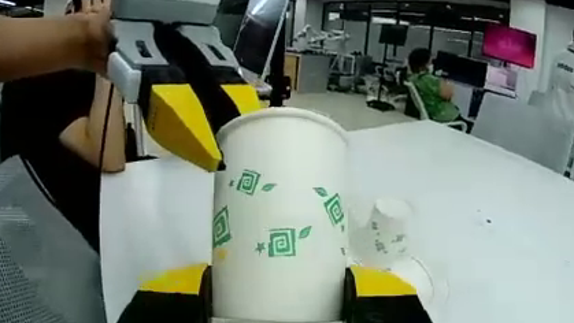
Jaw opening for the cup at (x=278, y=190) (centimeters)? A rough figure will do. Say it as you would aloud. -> five centimetres
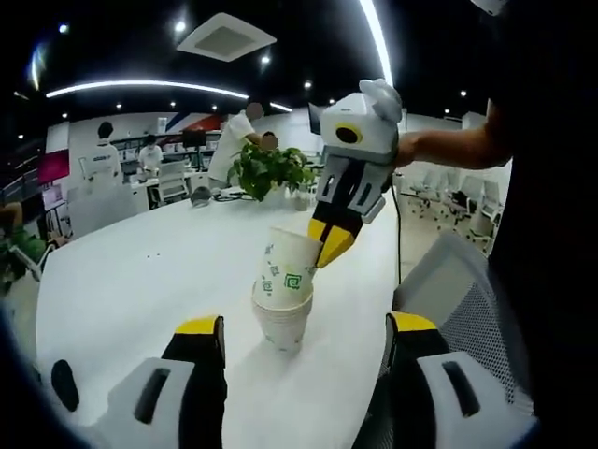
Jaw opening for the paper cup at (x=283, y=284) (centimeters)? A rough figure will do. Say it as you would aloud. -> six centimetres
